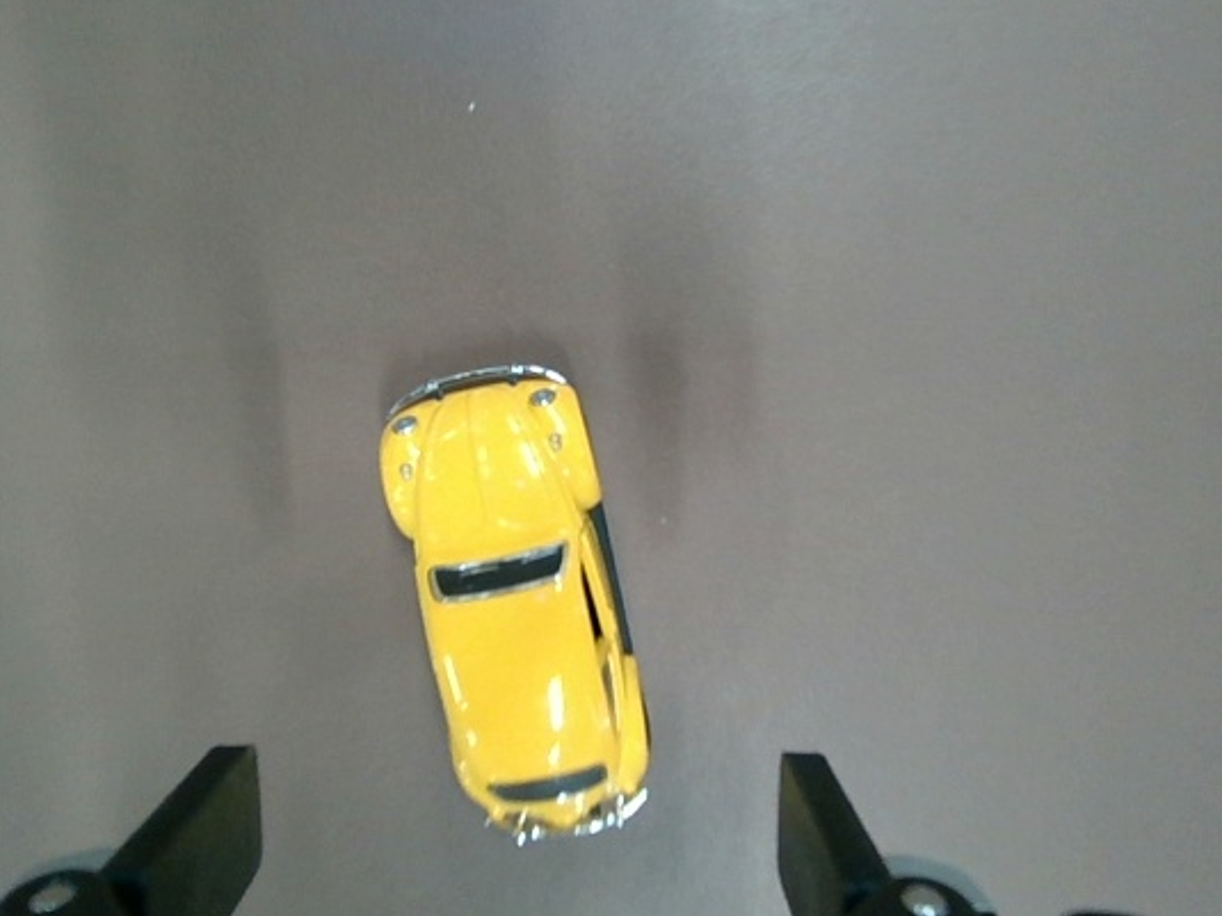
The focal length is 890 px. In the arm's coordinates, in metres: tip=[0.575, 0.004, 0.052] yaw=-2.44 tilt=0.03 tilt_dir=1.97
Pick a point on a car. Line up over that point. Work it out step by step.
Car: pixel (517, 622)
Going straight down, the gripper lands at: (533, 721)
Error right in the picture ≈ -0.003 m
Error up in the picture ≈ 0.021 m
Picture right, in the arm's axes = (cos(yaw), sin(yaw)) = (cos(-2.44), sin(-2.44)) = (-0.764, -0.645)
Picture up, in the arm's axes = (-sin(yaw), cos(yaw)) = (0.645, -0.764)
Move = error right × picture right + error up × picture up = -0.003 × (-0.764, -0.645) + 0.021 × (0.645, -0.764) = (0.016, -0.014) m
Goal = tip + move = (0.575, 0.004) + (0.016, -0.014) = (0.591, -0.010) m
Length of the move = √(0.016² + (-0.014)²) = 0.021 m
Lined up before the move (within 0.02 m)? 0.021 ≥ 0.02, so no
